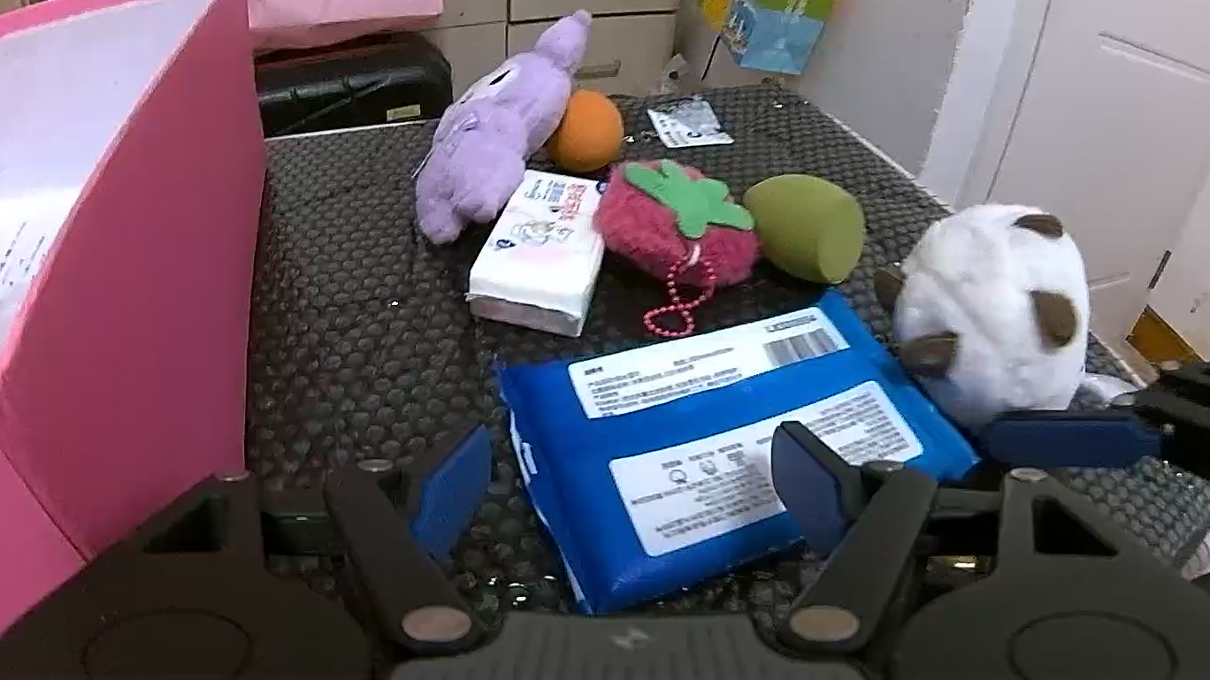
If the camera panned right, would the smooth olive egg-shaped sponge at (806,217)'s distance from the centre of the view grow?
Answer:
no
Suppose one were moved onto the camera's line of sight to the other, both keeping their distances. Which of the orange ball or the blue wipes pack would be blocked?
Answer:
the orange ball
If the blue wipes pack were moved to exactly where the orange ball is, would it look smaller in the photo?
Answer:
yes
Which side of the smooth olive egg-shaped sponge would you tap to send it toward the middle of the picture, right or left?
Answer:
right
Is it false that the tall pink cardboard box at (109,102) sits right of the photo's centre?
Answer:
yes
